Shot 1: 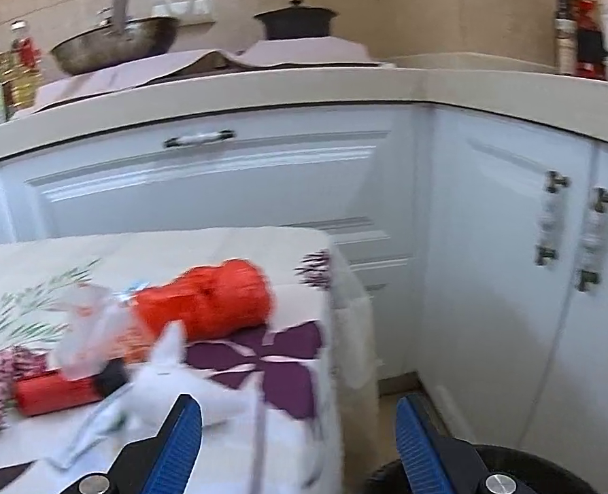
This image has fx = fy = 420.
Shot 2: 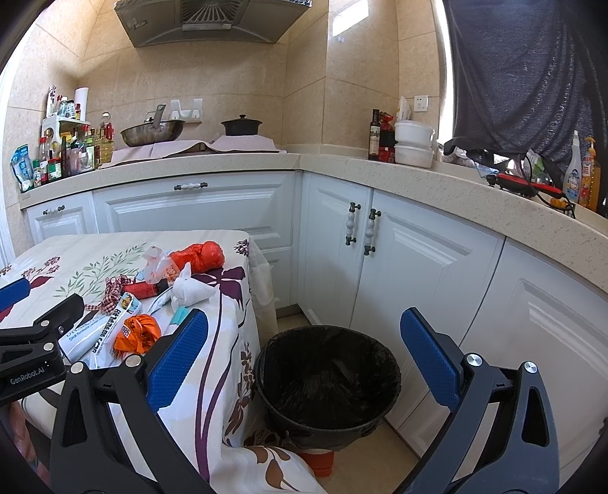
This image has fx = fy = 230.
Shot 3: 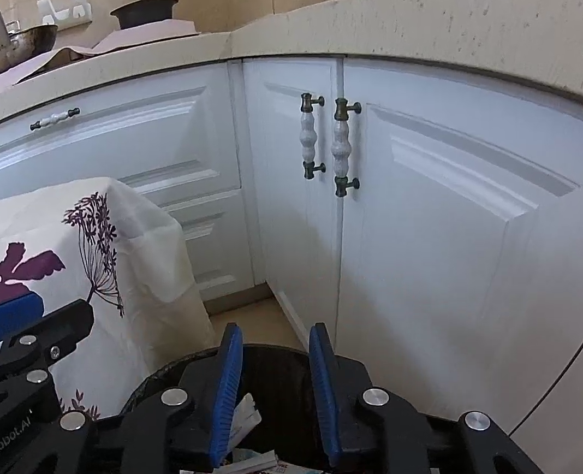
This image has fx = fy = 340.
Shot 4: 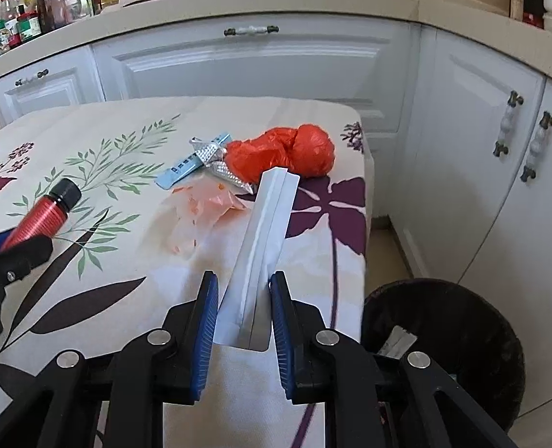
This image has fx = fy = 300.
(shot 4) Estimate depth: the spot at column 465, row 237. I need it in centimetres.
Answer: 54.7
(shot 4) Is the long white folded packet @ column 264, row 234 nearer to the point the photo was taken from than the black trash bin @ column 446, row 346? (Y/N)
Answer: Y.
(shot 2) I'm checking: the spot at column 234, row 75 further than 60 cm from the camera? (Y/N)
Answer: Y.
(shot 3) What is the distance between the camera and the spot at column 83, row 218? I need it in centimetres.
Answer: 29.8
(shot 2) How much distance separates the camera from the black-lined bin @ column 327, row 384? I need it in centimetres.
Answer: 47.5
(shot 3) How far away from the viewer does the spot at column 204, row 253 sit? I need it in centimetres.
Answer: 85.9
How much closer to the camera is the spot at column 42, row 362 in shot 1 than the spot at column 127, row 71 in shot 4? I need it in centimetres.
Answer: 37.8
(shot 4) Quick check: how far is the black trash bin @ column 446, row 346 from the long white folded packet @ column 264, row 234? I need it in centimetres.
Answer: 41.5
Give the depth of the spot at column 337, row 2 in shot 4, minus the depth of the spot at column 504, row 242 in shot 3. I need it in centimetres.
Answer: 28.6
